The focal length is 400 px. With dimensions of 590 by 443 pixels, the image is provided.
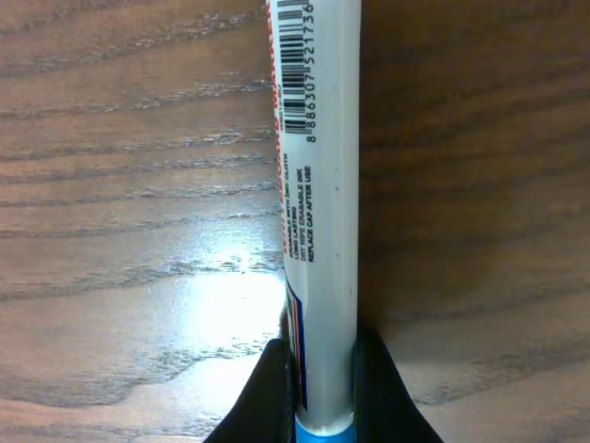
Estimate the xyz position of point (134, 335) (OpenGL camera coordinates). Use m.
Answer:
(-0.044, -0.031, -0.112)

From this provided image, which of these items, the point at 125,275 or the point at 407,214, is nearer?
the point at 407,214

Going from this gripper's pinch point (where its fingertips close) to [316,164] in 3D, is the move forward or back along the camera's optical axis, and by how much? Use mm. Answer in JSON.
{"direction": "back", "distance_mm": 31}

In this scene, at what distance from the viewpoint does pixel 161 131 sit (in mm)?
89

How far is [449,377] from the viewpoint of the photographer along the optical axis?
97mm

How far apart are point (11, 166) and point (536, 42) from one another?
11.8 cm

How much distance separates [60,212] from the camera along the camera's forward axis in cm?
10.2

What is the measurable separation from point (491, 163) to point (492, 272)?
0.025 meters

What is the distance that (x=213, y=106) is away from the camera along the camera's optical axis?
0.085m

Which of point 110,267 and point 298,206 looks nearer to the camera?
point 298,206

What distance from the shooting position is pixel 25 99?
0.093m

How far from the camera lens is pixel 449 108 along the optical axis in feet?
0.248

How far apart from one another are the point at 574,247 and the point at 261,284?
7.0 centimetres

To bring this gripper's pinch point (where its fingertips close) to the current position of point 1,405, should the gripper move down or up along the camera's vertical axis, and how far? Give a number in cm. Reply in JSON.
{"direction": "down", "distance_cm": 2.5}

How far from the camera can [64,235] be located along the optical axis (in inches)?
4.10

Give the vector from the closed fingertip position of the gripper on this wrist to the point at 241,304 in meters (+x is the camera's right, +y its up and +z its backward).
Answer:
(-0.018, 0.014, -0.006)

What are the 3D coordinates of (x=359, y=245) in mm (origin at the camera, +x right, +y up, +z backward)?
(15, -5, -89)

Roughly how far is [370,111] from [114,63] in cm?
5.5

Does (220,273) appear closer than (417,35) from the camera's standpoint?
No

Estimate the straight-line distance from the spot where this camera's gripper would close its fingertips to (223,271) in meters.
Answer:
0.032

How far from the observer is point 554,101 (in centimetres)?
7.1

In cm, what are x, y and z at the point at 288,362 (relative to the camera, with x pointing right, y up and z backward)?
(-0.1, -2.7, -7.7)

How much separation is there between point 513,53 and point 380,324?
0.064 meters

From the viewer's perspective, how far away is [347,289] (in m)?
0.074

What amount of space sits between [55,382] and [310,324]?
95 millimetres
